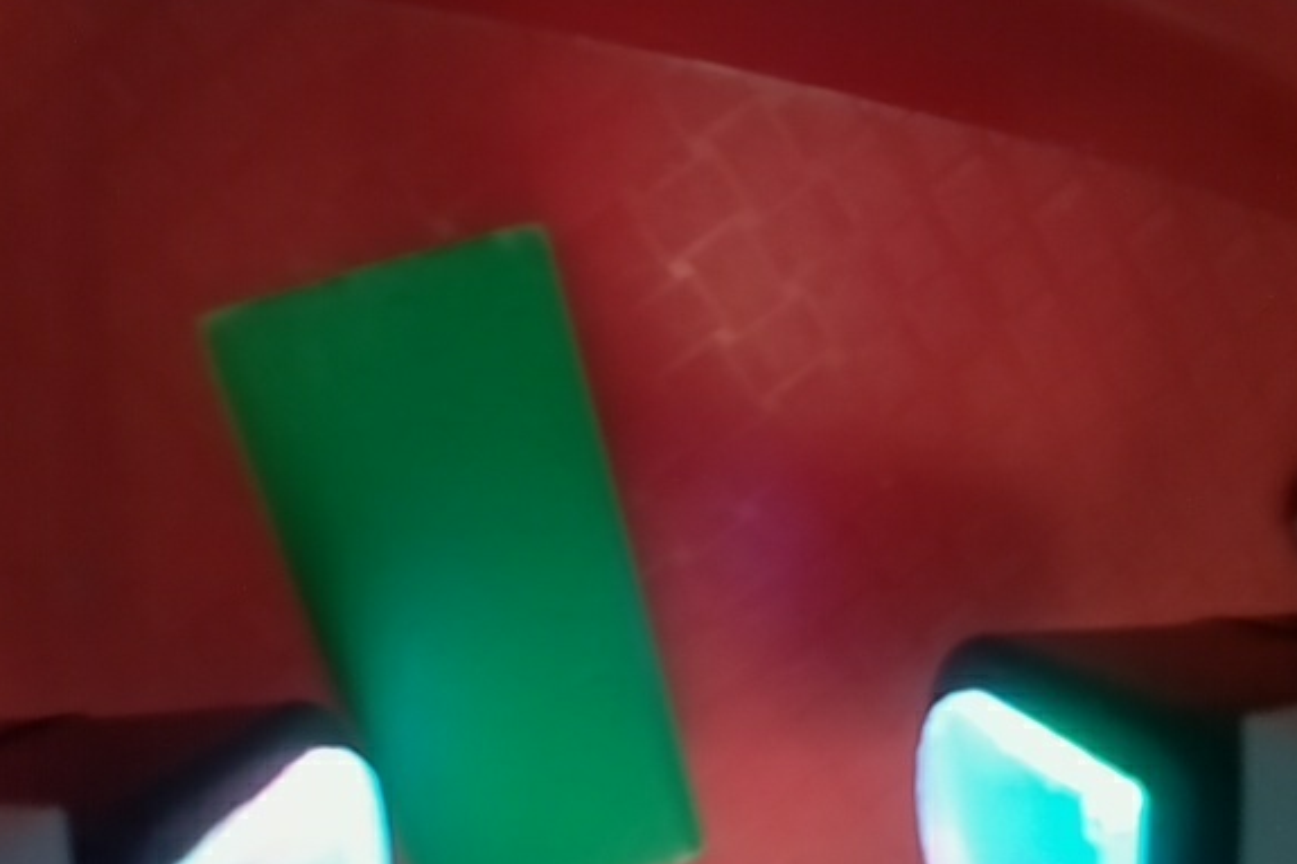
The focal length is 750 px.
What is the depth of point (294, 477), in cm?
7.3
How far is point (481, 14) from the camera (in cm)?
7.2
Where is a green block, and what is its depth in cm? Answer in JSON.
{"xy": [411, 409], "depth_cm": 7.3}
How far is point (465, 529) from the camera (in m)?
0.076
